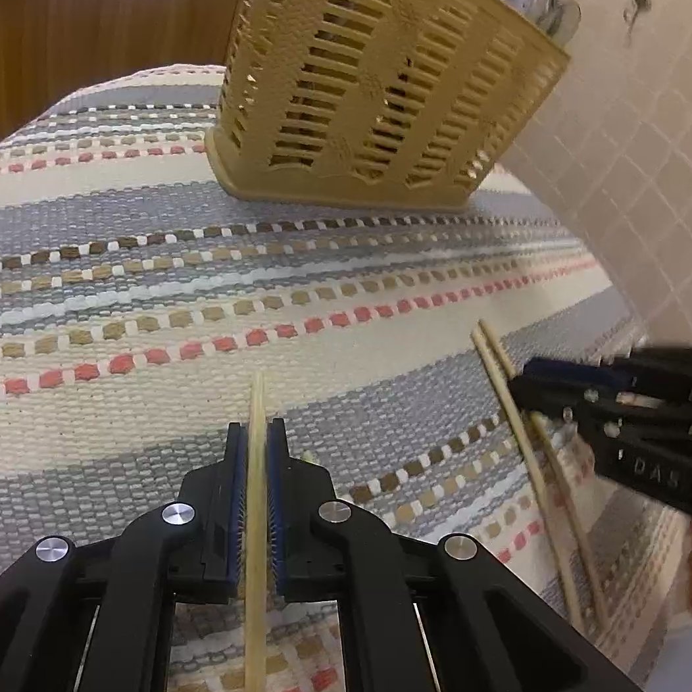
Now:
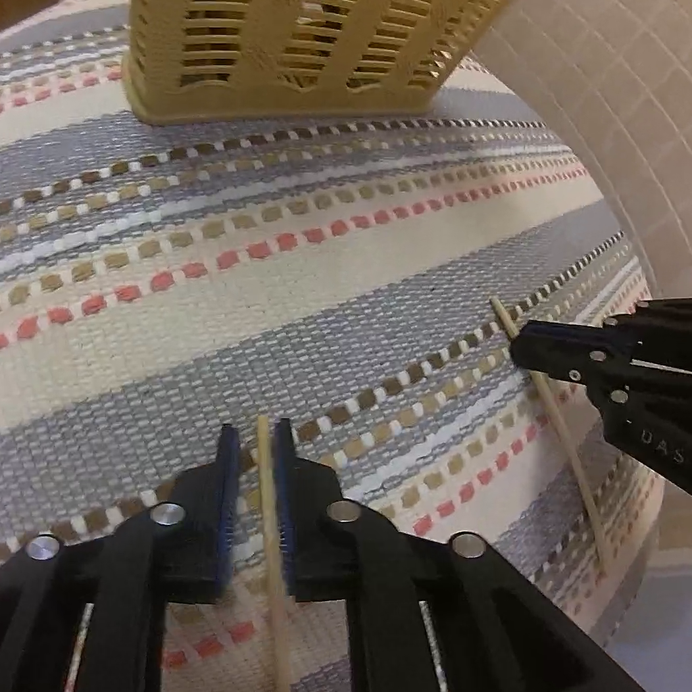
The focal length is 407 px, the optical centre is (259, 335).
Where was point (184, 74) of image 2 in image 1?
[276, 154]
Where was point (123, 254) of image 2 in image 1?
[218, 308]
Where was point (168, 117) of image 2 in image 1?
[254, 193]
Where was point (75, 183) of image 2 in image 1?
[170, 238]
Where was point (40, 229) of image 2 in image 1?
[135, 273]
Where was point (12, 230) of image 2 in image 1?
[106, 270]
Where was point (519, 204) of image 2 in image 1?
[545, 292]
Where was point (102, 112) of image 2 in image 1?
[191, 178]
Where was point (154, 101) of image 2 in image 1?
[243, 176]
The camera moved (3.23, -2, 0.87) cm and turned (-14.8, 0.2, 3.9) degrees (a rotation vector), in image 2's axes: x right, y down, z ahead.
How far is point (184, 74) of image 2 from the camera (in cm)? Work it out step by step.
Match in image 1: (276, 154)
Lens distortion: too large to triangulate
Depth by eye ≈ 14.6 cm
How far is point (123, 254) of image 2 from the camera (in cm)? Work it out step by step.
Match in image 1: (218, 308)
Lens distortion: too large to triangulate
Depth by eye ≈ 14.5 cm
